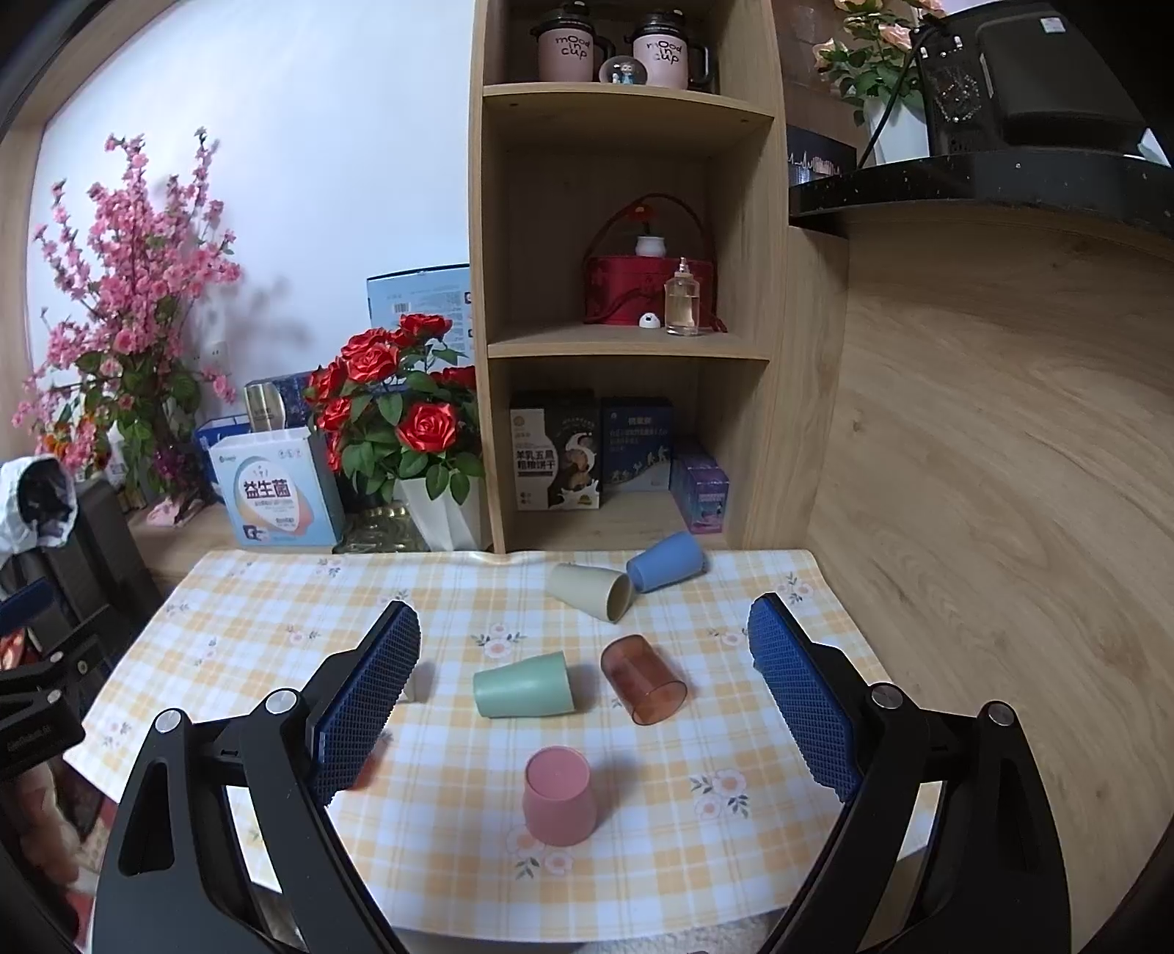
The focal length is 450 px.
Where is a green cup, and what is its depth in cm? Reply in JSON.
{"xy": [523, 687], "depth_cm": 44.9}
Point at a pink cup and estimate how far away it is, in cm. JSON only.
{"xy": [558, 797], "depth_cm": 29.1}
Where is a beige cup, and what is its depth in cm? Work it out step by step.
Position in the image: (591, 591)
Edges: (547, 583), (633, 600)
Apparent span = √((633 - 547)² + (600 - 583)²) = 88 px
True span ≈ 12.7 cm
Distance = focal length × true span / apparent span = 450 × 12.7 / 88 = 64.9 cm
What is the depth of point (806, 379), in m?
0.623
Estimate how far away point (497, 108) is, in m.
0.474
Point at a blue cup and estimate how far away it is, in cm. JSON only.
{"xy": [666, 562], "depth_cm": 66.2}
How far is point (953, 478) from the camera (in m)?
0.383
